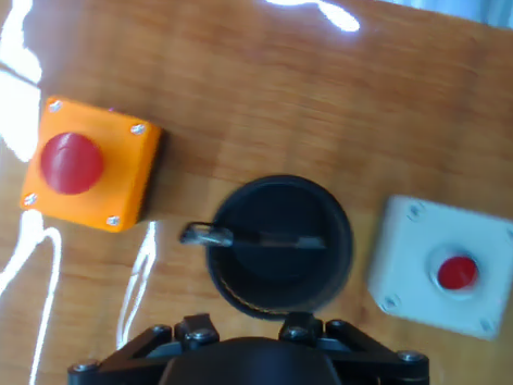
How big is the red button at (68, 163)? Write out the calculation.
Actual size ≈ 3.7 cm
Opposite edges: (40, 163), (102, 163)
Size in pixels = 102 − 40 = 62 px
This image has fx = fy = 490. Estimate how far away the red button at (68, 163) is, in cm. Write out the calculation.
Depth = focal length × actual size ÷ size in pixels = 490 × 3.7 ÷ 62 = 29.2 cm
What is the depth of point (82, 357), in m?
0.400
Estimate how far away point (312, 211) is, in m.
0.322
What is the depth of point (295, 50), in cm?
38.5
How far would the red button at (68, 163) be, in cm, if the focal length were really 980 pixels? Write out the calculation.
Depth = focal length × actual size ÷ size in pixels = 980 × 3.7 ÷ 62 = 58.5 cm
